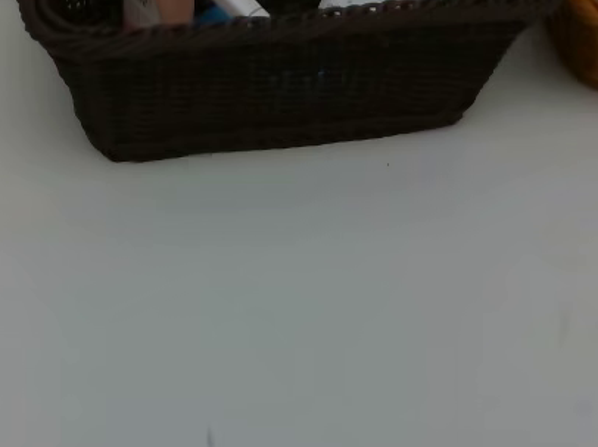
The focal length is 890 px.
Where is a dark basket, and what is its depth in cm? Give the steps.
Position in the image: (307, 75)
Endpoints: (58, 66), (494, 66)
Apparent size = 494 - 58 = 436 px
Actual size ~ 23.8 cm
Depth = focal length * actual size / apparent size = 890 * 23.8 / 436 = 48.6 cm
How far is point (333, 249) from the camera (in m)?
0.504
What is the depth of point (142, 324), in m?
0.463
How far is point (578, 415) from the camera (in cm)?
44.2
